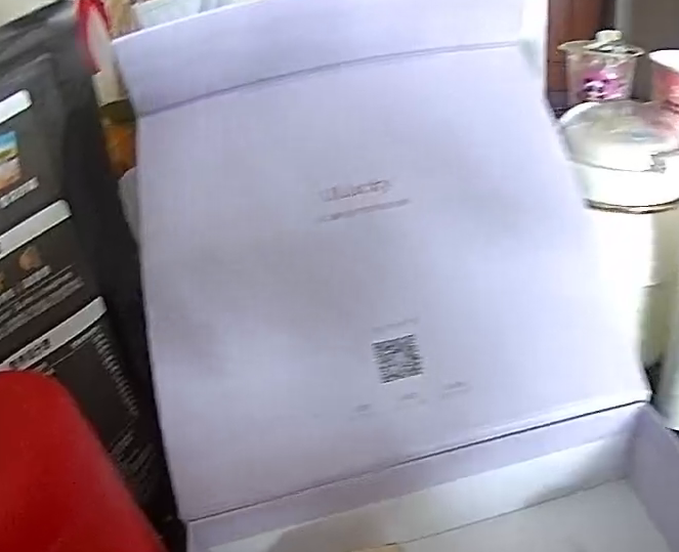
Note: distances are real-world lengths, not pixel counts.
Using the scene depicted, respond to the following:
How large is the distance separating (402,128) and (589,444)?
189 millimetres

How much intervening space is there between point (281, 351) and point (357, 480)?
2.64 inches

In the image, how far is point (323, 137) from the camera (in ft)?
1.079

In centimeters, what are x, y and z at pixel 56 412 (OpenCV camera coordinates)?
(-9.9, 3.9, 19.8)

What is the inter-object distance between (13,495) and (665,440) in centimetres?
26.4

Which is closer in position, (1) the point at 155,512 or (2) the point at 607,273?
(2) the point at 607,273

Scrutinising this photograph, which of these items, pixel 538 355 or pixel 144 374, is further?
pixel 144 374

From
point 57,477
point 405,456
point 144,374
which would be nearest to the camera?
point 57,477

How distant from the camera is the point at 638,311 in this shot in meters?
0.327

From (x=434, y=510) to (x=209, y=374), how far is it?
0.406ft

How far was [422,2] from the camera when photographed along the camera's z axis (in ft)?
1.067

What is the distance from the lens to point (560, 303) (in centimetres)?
28.4

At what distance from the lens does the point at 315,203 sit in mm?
312

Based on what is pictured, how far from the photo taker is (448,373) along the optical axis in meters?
0.274

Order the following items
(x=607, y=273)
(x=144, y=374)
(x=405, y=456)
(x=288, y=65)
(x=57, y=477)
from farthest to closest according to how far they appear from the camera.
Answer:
(x=288, y=65) > (x=144, y=374) > (x=607, y=273) > (x=405, y=456) > (x=57, y=477)

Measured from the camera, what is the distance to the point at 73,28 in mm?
252

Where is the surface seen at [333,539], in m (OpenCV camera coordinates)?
(-0.006, 0.121, 0.276)

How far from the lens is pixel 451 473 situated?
26.8cm

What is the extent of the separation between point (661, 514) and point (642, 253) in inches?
5.53

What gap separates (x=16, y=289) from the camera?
0.848ft

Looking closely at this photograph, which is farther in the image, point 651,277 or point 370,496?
point 651,277

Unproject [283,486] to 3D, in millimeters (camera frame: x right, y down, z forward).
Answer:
(-26, 88, 260)

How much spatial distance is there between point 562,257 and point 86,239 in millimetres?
224
